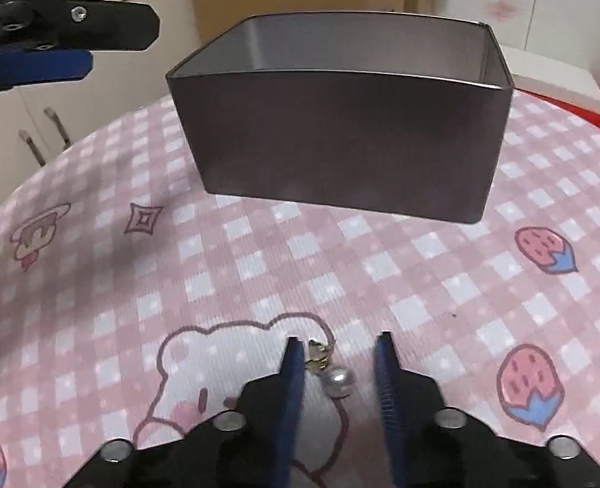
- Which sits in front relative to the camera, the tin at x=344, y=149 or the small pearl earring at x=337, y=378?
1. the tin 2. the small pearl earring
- 2
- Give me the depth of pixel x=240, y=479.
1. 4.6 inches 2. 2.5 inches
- 2
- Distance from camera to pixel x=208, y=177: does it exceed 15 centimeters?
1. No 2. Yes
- 2
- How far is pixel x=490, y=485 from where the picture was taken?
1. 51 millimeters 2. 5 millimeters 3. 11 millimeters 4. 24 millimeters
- 1
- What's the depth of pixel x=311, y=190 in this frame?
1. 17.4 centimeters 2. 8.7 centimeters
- 1
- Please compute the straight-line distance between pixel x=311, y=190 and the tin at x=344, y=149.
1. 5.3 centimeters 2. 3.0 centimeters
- 2
